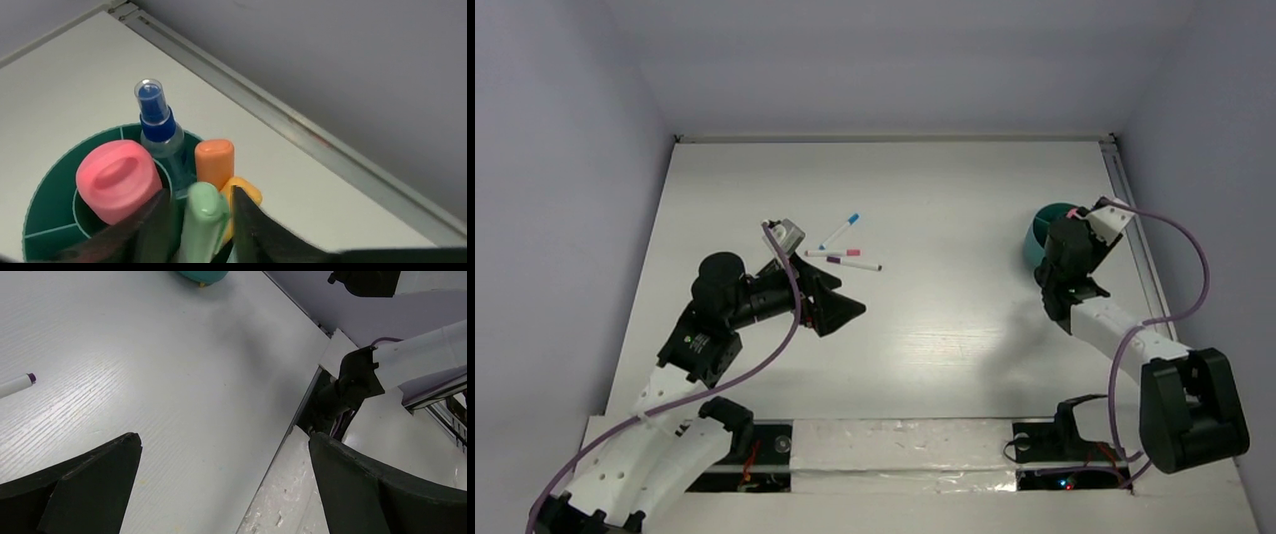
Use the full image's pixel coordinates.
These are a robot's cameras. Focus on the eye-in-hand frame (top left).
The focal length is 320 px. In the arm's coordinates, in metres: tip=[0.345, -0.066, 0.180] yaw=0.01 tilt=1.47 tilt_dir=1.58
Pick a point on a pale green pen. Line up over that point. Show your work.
Pale green pen: pixel (200, 241)
Spot straight below the gripper: (203, 209)
Error right in the picture ≈ -0.003 m
Error up in the picture ≈ -0.011 m
Picture right, in the arm's axes = (cos(yaw), sin(yaw)) = (cos(0.01), sin(0.01)) = (1.000, 0.010)
Picture up, in the arm's axes = (-sin(yaw), cos(yaw)) = (-0.010, 1.000)
Move = error right × picture right + error up × picture up = -0.003 × (1.000, 0.010) + (-0.011) × (-0.010, 1.000) = (-0.003, -0.011) m
Goal = tip + move = (0.345, -0.066) + (-0.003, -0.011) = (0.342, -0.077) m
Distance to move = √((-0.003)² + (-0.011)²) = 0.011 m
Lined up to begin with (within 0.02 m)? 0.011 < 0.02, so yes
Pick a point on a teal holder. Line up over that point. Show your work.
Teal holder: pixel (42, 210)
Spot straight below the gripper: (203, 209)
Error right in the picture ≈ -0.124 m
Error up in the picture ≈ 0.029 m
Picture right, in the arm's axes = (cos(yaw), sin(yaw)) = (cos(0.01), sin(0.01)) = (1.000, 0.010)
Picture up, in the arm's axes = (-sin(yaw), cos(yaw)) = (-0.010, 1.000)
Move = error right × picture right + error up × picture up = -0.124 × (1.000, 0.010) + 0.029 × (-0.010, 1.000) = (-0.124, 0.028) m
Goal = tip + move = (0.345, -0.066) + (-0.124, 0.028) = (0.221, -0.038) m
Distance to move = √((-0.124)² + 0.028²) = 0.127 m
Lined up to begin with (within 0.02 m)? 0.127 ≥ 0.02, so no
